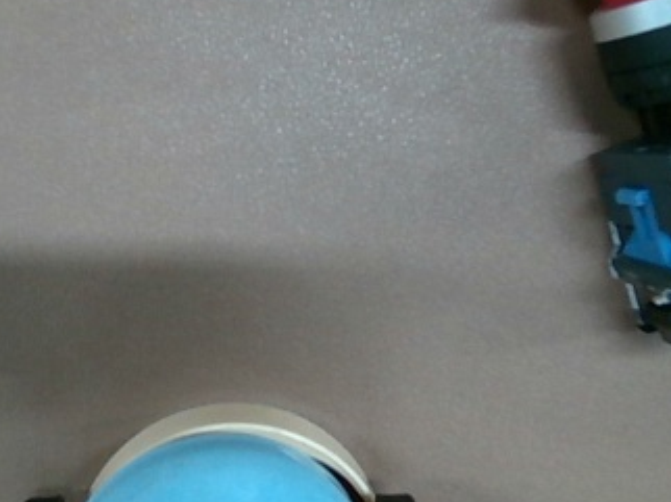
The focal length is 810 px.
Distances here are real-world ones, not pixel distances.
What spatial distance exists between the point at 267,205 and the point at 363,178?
1.9 cm

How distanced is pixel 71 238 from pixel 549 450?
0.105 metres

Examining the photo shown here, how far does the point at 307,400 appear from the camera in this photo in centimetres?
16.1

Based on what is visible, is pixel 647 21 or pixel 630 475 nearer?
pixel 647 21

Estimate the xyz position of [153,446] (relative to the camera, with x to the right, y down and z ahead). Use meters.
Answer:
(-0.034, 0.036, 0.146)

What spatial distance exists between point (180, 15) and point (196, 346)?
0.209 feet

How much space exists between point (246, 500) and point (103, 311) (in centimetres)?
4.6

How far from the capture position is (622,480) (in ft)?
0.565

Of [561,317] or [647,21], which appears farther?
[561,317]

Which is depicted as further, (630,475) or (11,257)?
(630,475)

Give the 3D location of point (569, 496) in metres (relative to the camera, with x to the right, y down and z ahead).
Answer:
(0.048, 0.051, 0.171)

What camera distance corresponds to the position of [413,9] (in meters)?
0.156

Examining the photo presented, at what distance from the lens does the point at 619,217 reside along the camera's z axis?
6.21 inches

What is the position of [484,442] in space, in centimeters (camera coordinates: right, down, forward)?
(3.0, 3.9, 16.7)

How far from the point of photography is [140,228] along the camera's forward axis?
153 mm

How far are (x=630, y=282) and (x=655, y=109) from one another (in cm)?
3.7

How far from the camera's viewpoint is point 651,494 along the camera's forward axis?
0.174m

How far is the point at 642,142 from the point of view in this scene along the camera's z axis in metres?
0.152

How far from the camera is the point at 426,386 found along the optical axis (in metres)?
0.164

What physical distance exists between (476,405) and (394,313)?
2.5cm

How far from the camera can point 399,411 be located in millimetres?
164
